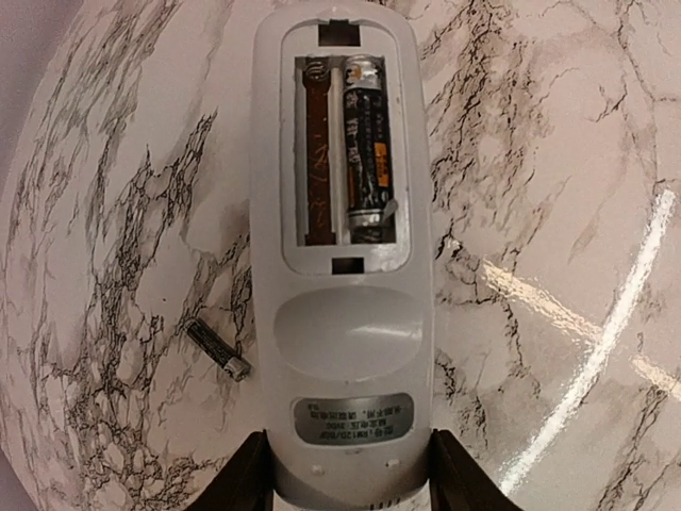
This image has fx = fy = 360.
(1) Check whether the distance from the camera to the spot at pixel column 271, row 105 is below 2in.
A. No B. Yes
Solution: A. No
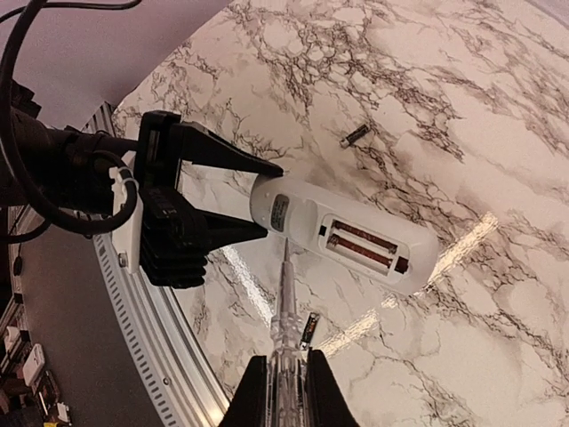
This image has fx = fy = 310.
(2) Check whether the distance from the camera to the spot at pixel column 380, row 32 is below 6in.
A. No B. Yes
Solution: A. No
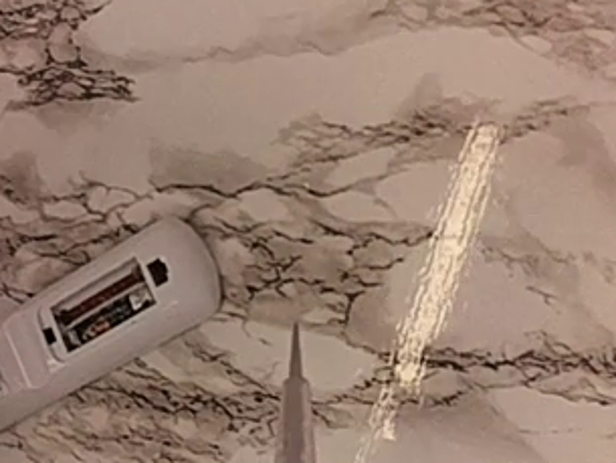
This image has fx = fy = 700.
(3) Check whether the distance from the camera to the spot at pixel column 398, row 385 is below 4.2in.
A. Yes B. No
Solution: B. No
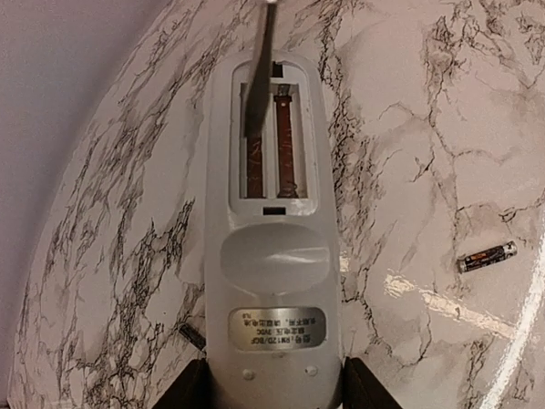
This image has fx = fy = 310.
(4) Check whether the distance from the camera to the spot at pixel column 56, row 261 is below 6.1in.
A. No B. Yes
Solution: A. No
